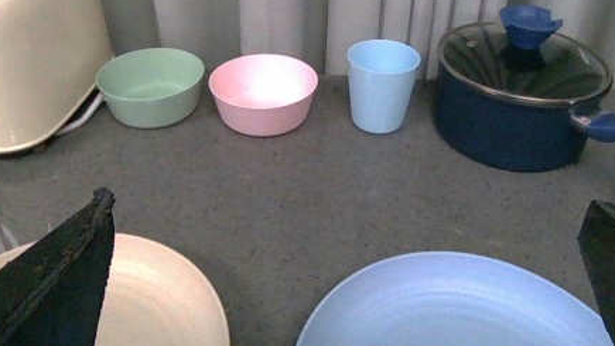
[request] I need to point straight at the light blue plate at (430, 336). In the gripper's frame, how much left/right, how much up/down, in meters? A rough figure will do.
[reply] Right: 0.08 m and down: 0.27 m.
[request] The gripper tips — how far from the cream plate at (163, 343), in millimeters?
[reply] Approximately 329 mm.
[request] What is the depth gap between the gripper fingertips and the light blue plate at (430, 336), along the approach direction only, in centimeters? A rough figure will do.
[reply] Approximately 17 cm.
